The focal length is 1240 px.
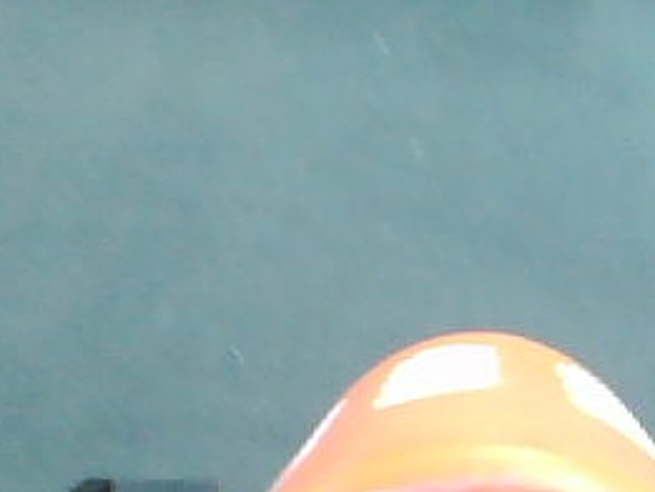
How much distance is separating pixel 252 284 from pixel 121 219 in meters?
0.07

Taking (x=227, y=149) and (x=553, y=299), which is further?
(x=227, y=149)

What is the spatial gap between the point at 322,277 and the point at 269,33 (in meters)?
0.23

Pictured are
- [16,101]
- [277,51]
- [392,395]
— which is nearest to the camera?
[392,395]

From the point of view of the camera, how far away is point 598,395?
0.402 ft

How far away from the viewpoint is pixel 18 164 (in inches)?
23.31

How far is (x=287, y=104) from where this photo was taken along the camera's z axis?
2.131 ft

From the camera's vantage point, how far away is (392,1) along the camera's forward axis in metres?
0.76

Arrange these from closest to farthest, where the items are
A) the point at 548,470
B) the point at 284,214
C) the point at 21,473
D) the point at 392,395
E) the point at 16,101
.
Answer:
the point at 548,470 < the point at 392,395 < the point at 21,473 < the point at 284,214 < the point at 16,101

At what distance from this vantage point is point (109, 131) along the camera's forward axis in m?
0.62

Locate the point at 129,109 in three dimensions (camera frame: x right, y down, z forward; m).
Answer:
(-0.099, -0.069, 0.638)

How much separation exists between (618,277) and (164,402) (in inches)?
8.20

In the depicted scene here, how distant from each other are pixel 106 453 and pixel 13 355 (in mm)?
65

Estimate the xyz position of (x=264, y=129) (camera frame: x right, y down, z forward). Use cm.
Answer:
(-3.1, -5.9, 62.9)

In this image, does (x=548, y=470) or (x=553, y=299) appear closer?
(x=548, y=470)

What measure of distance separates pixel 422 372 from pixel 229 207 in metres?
0.46

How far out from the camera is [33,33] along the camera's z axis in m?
0.69

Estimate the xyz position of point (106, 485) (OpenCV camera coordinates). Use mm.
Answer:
(-19, 21, 112)

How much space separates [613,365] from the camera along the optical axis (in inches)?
19.60

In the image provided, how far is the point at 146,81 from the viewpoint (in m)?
0.66

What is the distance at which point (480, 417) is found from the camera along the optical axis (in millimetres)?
98

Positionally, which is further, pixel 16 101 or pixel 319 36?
pixel 319 36

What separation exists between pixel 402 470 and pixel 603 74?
64.7 cm
